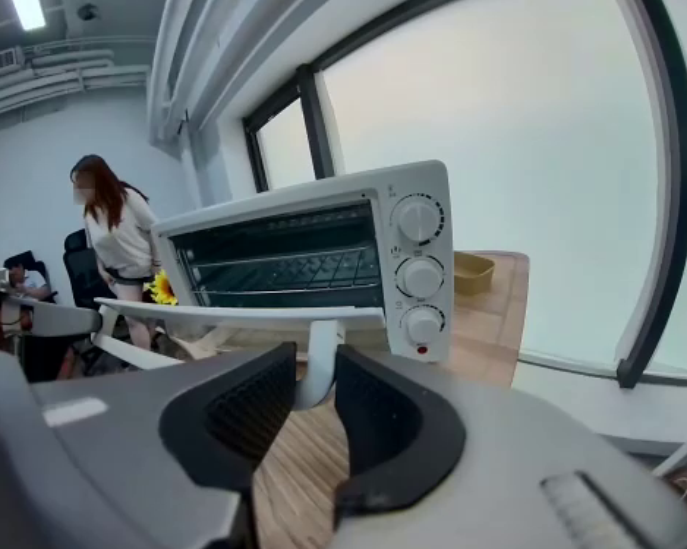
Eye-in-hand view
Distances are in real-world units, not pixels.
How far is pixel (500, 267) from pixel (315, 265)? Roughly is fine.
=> 19 in
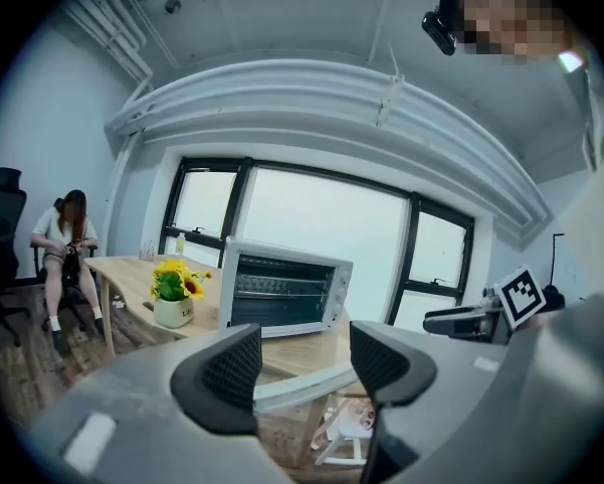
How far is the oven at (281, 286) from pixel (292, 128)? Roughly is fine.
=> 49 in
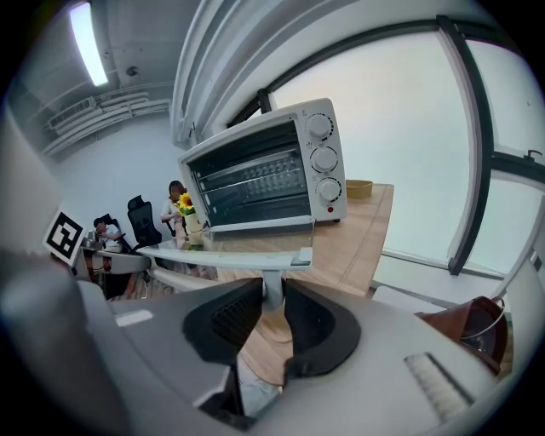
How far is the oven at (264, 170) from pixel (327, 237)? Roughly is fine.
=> 8 in
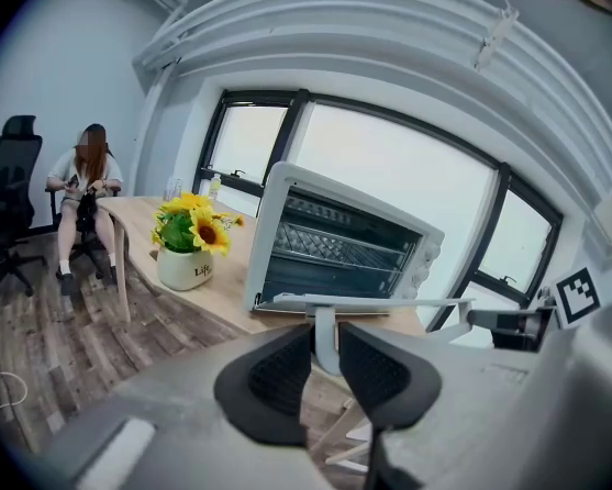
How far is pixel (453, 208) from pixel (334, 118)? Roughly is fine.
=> 44 in
